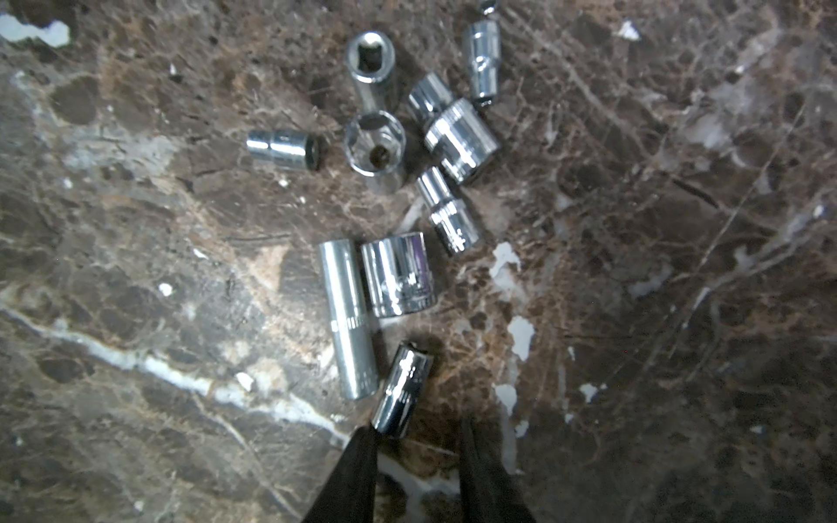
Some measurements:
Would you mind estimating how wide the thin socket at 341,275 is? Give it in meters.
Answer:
0.011 metres.
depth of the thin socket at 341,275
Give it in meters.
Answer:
0.087 metres.
